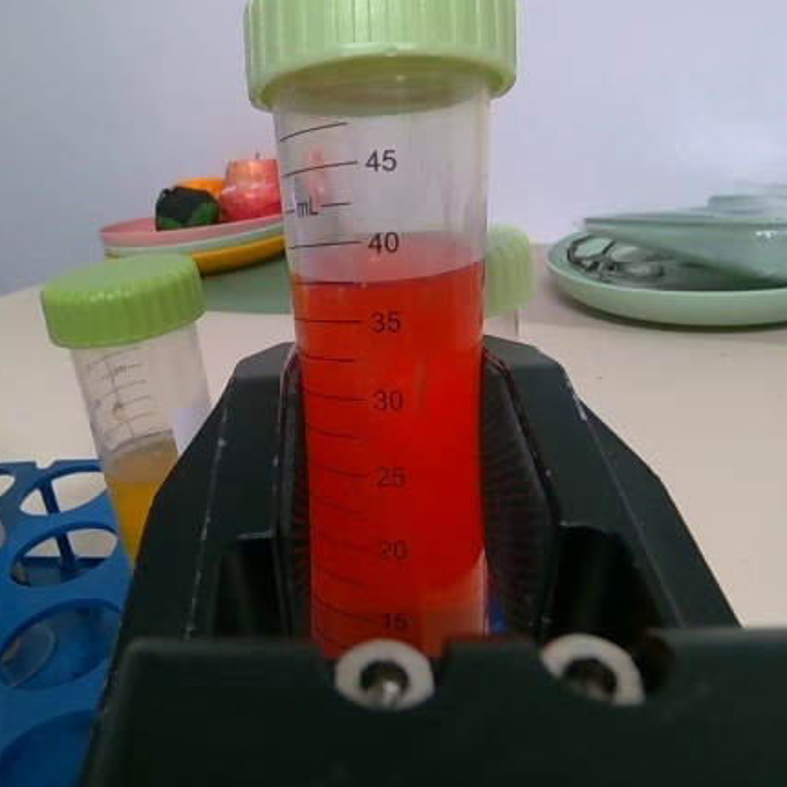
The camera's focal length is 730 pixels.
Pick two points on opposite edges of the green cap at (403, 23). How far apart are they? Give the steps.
Actual size ≈ 2.9 cm
Edge pixels: (246, 33), (515, 16)
Size in pixels = √((515 - 246)² + (33 - 16)²) = 270 px
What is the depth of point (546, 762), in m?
0.049
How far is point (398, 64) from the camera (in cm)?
7.3
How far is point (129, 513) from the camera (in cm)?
16.0
